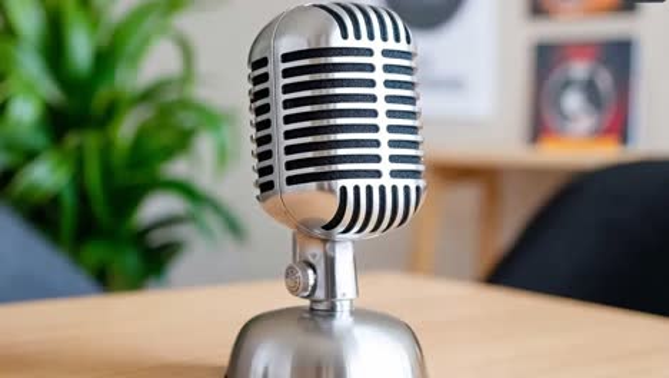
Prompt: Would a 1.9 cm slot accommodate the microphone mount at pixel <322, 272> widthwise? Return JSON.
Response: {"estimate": false}

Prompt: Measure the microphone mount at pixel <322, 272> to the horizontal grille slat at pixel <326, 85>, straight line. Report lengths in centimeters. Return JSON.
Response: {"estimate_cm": 11.3}

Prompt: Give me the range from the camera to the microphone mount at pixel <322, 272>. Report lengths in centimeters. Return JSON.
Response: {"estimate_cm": 91.6}

